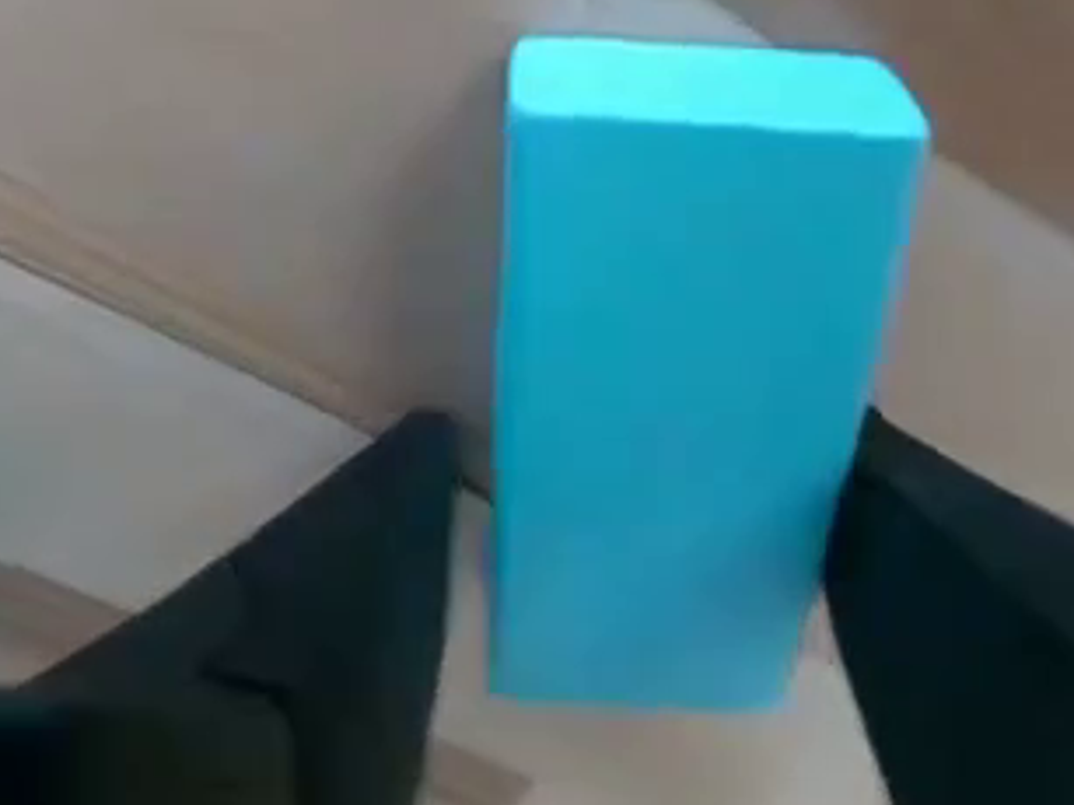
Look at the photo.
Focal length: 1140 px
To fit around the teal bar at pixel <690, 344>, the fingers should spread 0.029 metres.
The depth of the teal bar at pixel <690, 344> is 0.086 metres.
